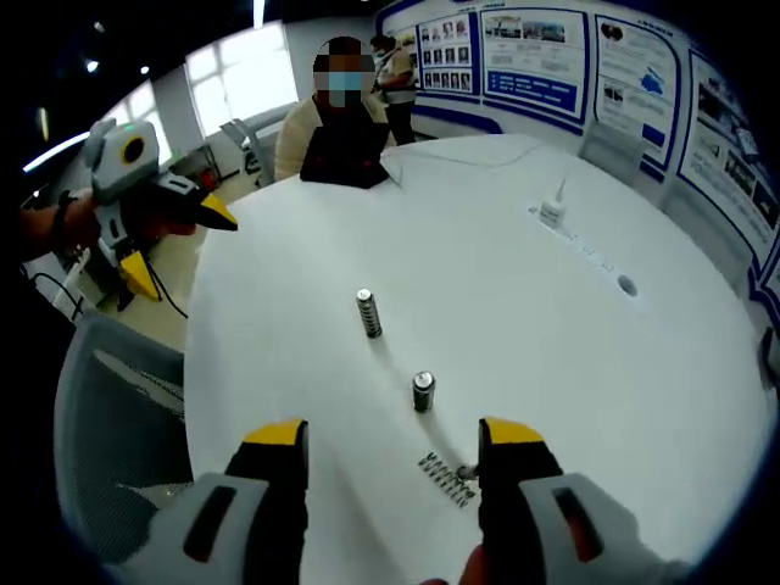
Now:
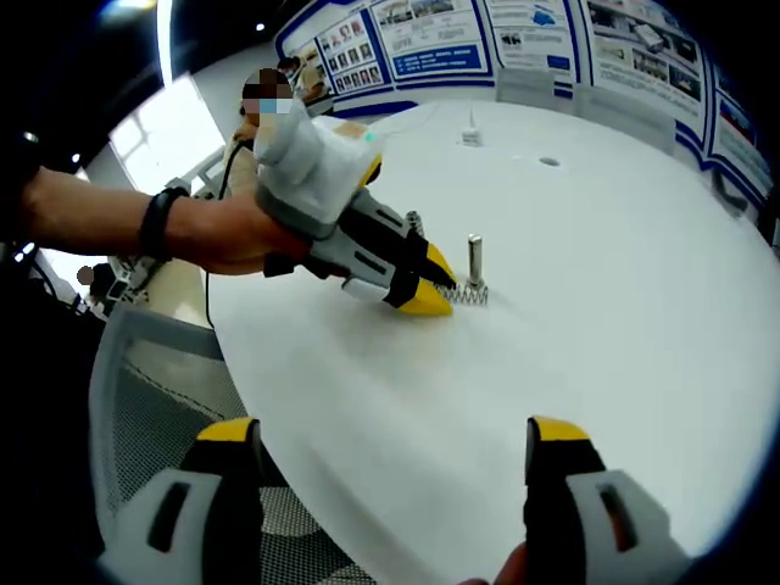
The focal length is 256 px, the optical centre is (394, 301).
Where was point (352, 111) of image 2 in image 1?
[432, 110]
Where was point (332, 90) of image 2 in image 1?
[418, 83]
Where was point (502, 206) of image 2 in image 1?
[555, 356]
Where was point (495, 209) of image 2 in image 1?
[545, 358]
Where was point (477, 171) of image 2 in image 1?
[545, 275]
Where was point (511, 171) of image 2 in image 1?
[584, 291]
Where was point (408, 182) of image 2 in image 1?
[457, 258]
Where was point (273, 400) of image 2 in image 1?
hidden
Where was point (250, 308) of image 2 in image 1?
[221, 362]
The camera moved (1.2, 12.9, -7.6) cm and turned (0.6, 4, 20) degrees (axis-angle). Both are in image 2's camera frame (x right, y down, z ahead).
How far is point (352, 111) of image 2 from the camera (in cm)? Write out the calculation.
Same point in image 1: (432, 110)
Lens distortion: too large to triangulate
Depth ~ 279.5 cm
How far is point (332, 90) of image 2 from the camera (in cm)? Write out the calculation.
Same point in image 1: (418, 83)
Lens distortion: too large to triangulate
Depth ~ 265.3 cm
